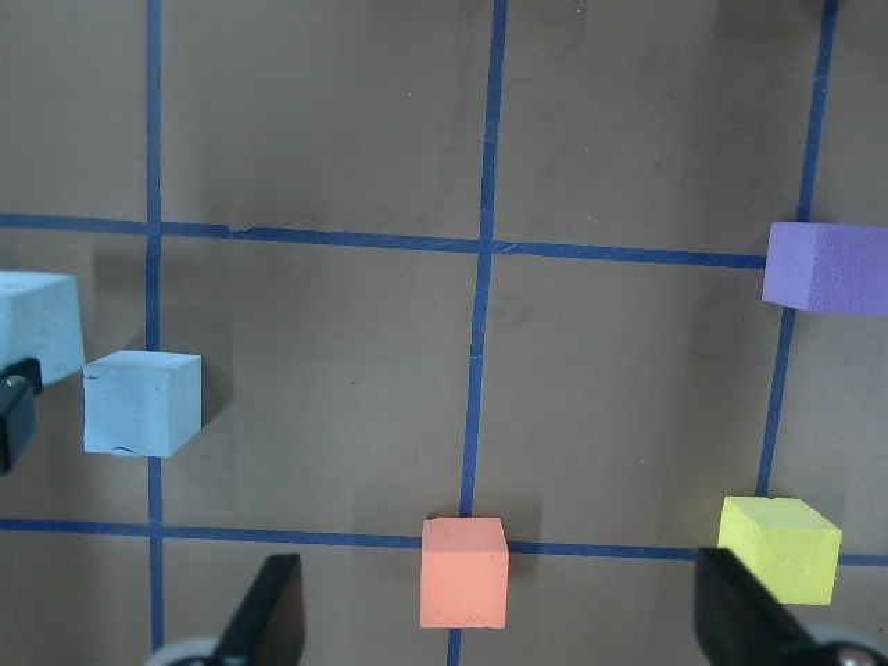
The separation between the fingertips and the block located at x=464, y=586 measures 32.8 centimetres.
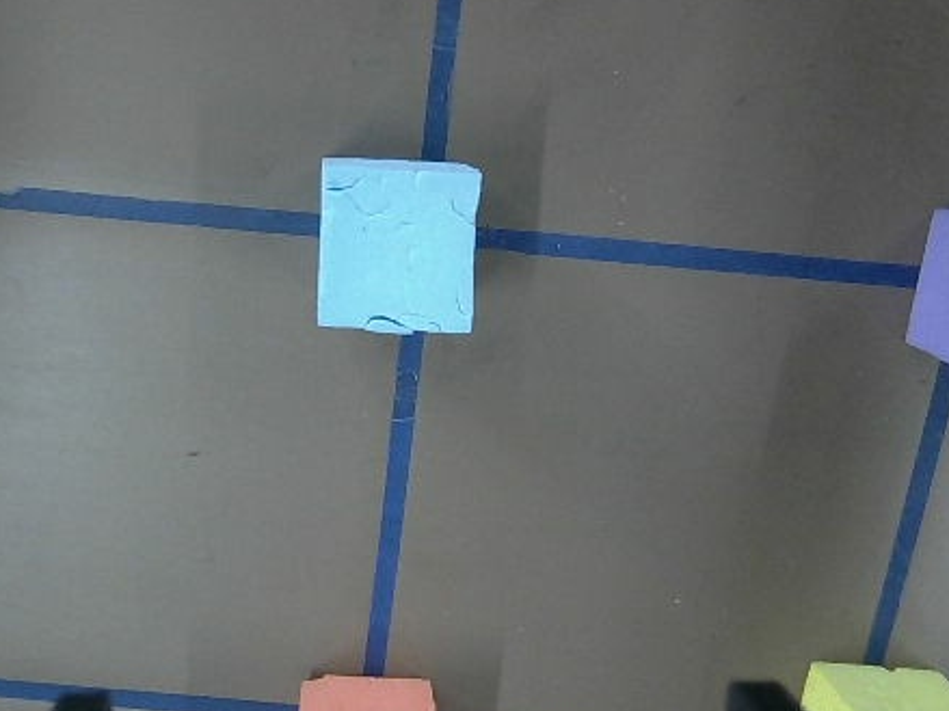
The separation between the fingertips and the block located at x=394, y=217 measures 23.4 centimetres.
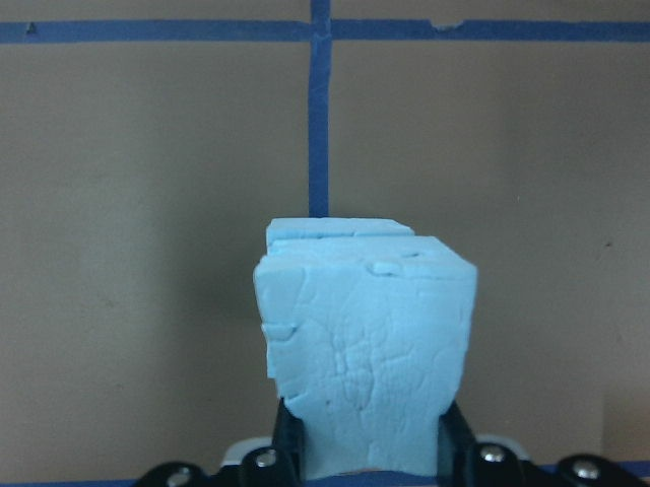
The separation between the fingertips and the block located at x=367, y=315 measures 4.4 centimetres.
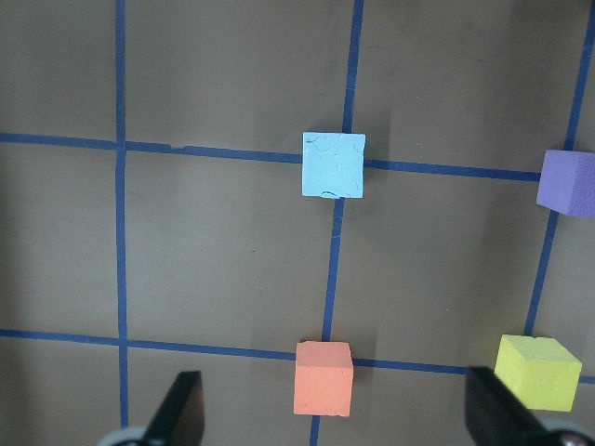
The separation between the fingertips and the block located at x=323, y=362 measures 32.8 centimetres.
